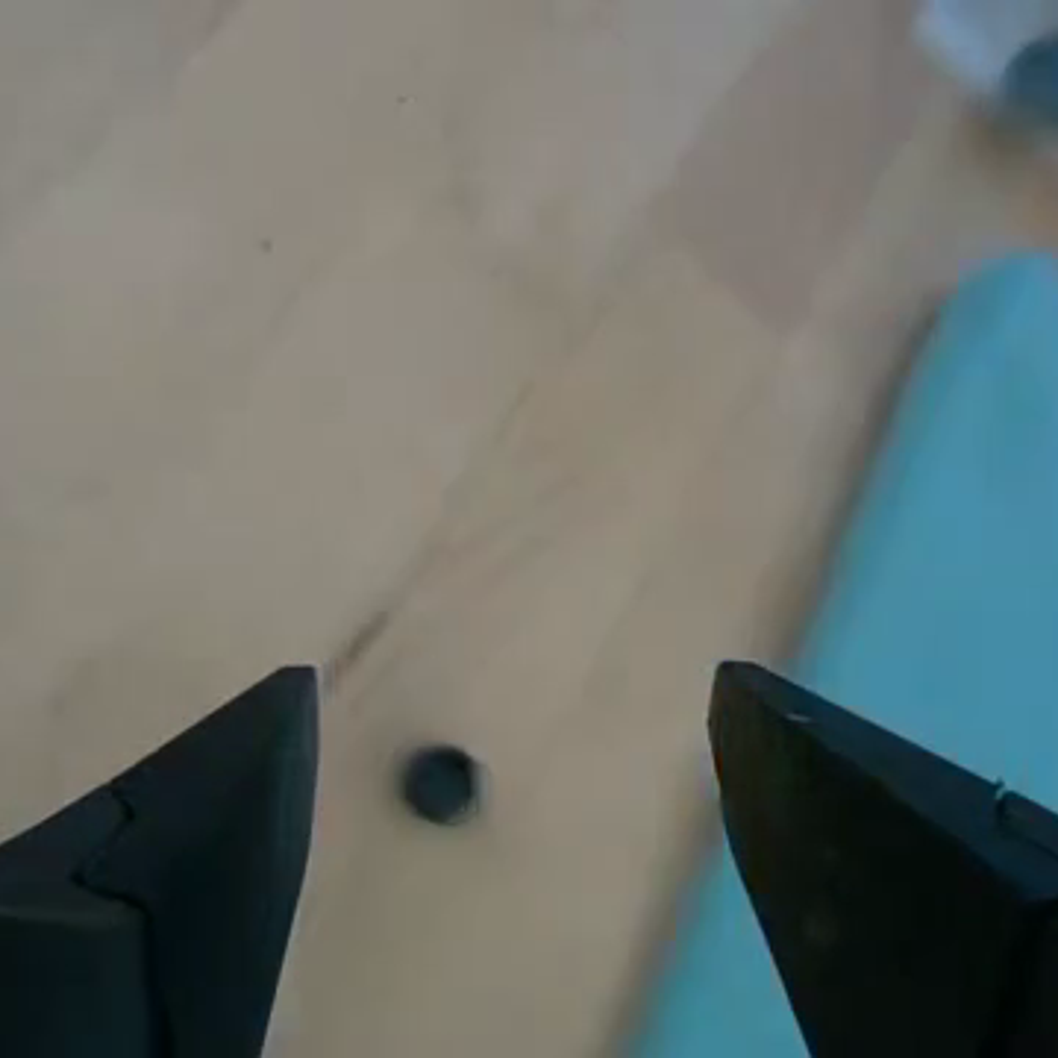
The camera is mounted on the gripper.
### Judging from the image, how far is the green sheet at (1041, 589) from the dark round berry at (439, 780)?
~7.0 inches.

